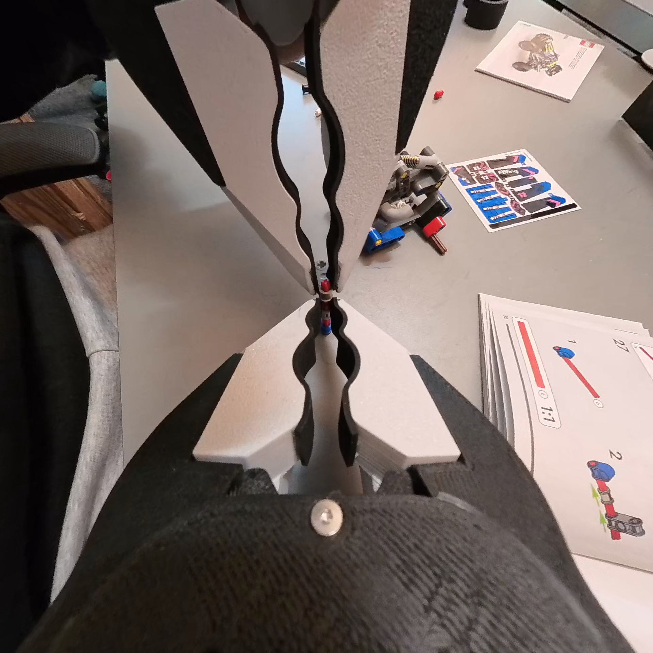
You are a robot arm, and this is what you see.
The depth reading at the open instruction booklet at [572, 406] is 139 mm.
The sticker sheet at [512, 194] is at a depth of 229 mm.
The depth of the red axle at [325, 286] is 136 mm.
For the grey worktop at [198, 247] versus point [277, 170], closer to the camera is point [277, 170].
